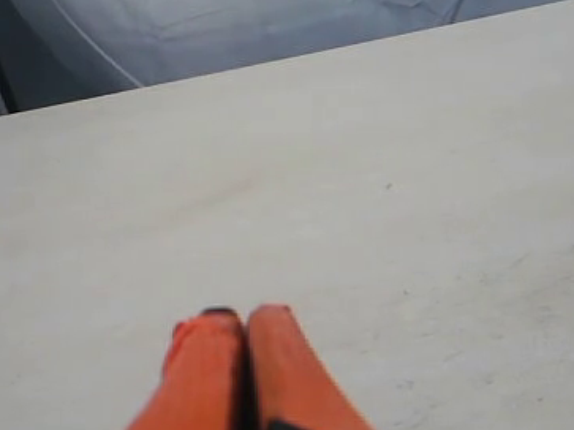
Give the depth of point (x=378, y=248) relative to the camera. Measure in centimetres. Point (x=378, y=248) sits about 45.4 cm away.
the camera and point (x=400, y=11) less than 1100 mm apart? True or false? True.
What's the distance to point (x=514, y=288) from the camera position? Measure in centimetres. The camera is 41.3 cm from point (x=514, y=288).
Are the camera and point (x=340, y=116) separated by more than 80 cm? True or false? False.
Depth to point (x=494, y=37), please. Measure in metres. Depth: 0.675 m.
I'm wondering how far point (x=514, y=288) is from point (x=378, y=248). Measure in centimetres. I'd say 7.8 cm.
